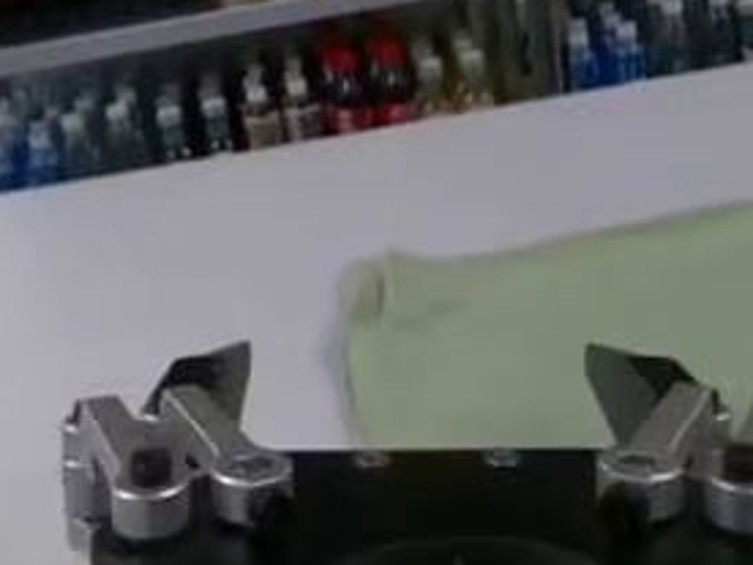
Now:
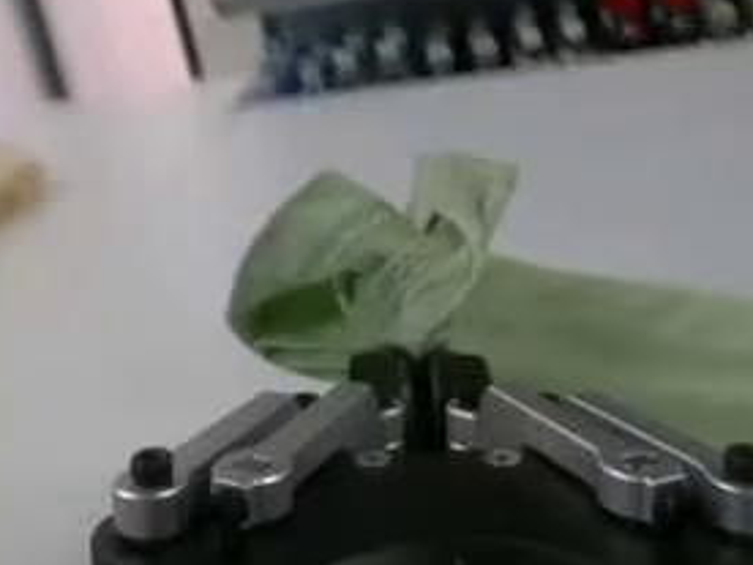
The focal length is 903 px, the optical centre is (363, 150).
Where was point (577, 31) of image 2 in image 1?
[300, 89]
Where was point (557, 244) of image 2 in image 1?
[164, 349]
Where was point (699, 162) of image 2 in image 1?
[307, 256]
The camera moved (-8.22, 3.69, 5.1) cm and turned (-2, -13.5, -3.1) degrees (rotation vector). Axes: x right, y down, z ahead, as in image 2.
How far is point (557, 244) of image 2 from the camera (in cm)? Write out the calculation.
In image 1: (164, 349)
Lens distortion: small
Without the rotation = (164, 349) rotated by (2, 13.5, 3.1) degrees = (371, 307)
Parallax in x = 371 - 557 = -186 px
Pixels from centre = 371 - 363 = 8 px
Depth = (focal length · move right - pixels from centre · move ahead) / parallax = (903 · (-8.22) - 8 · 5.1) / (-186) = (-7422.66 - 40.8) / (-186) = -7463.46 / (-186) = 40.1 cm
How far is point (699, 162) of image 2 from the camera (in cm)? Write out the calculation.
In image 1: (307, 256)
Lens distortion: small
Without the rotation = (307, 256) rotated by (2, 13.5, 3.1) degrees = (516, 228)
Parallax in x = 516 - 699 = -183 px
Pixels from centre = 516 - 363 = 153 px
Depth = (focal length · move right - pixels from centre · move ahead) / parallax = (903 · (-8.22) - 153 · 5.1) / (-183) = (-7422.66 - 780.3) / (-183) = -8202.96 / (-183) = 44.8 cm
